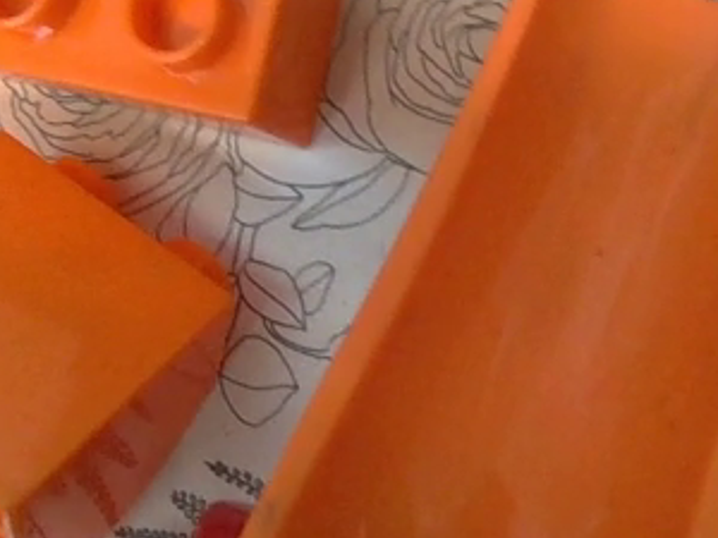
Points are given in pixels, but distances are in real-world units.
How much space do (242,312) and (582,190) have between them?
4.3 centimetres

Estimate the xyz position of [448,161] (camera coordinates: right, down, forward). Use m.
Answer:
(0.008, -0.009, 0.078)

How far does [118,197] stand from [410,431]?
0.053m

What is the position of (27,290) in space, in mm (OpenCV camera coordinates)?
(-31, 2, 89)

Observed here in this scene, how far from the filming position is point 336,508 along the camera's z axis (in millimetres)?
70

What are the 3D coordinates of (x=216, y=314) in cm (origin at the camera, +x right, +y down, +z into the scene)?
(-1.4, 0.4, 9.2)

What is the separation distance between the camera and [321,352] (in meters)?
0.104

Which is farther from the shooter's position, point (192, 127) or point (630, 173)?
point (192, 127)

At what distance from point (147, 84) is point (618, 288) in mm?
46

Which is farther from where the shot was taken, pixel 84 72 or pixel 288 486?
pixel 84 72

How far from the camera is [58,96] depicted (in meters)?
0.111

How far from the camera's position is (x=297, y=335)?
104 mm

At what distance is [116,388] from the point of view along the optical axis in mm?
85

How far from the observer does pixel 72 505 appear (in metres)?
0.087

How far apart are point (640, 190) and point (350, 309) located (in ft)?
0.120

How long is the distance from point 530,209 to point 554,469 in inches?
0.86

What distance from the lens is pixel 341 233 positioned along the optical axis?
4.07 inches

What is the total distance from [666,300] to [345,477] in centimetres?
2.9

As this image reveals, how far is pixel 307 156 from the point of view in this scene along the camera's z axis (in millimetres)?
104

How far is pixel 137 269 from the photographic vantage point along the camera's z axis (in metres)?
0.093
